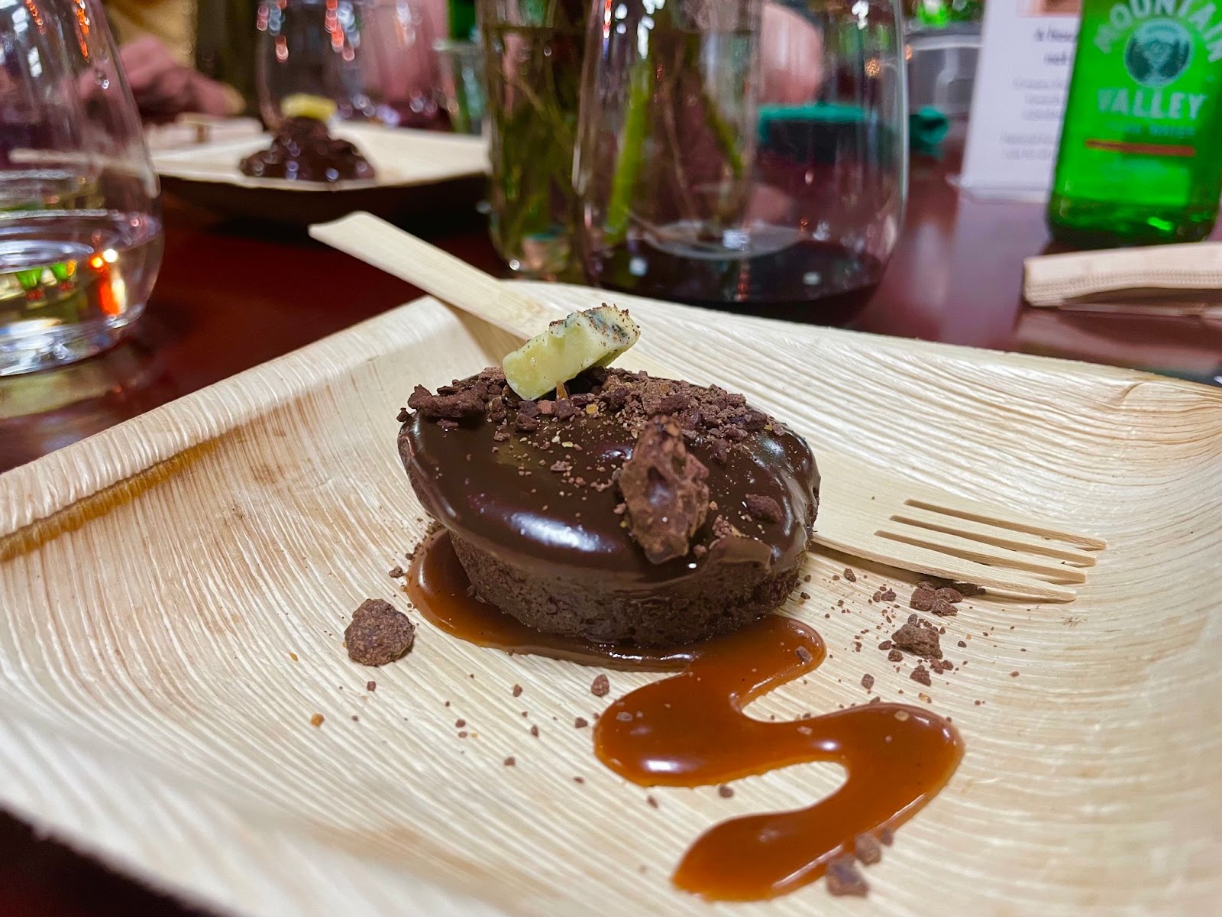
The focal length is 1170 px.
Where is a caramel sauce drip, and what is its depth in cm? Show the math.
Location: (731, 739)
Endpoints: (408, 587), (907, 817)
Apparent size = √((907 - 408)² + (817 - 587)²) = 549 px
True size ≈ 8.1 cm
Distance from the camera = focal length × true size / apparent size = 1170 × 8.1 / 549 = 17.3 cm
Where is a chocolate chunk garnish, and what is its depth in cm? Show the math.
Location: (664, 492)
Endpoints: (660, 417), (666, 560)
Apparent size = √((666 - 660)² + (560 - 417)²) = 143 px
True size ≈ 2.1 cm
Distance from the camera = focal length × true size / apparent size = 1170 × 2.1 / 143 = 17.2 cm
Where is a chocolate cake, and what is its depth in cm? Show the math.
Location: (615, 503)
Endpoints: (402, 458), (806, 539)
Apparent size = √((806 - 402)² + (539 - 458)²) = 412 px
True size ≈ 6.6 cm
Distance from the camera = focal length × true size / apparent size = 1170 × 6.6 / 412 = 18.7 cm
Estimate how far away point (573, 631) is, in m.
0.194
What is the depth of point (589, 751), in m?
0.173
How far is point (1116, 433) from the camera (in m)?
0.223
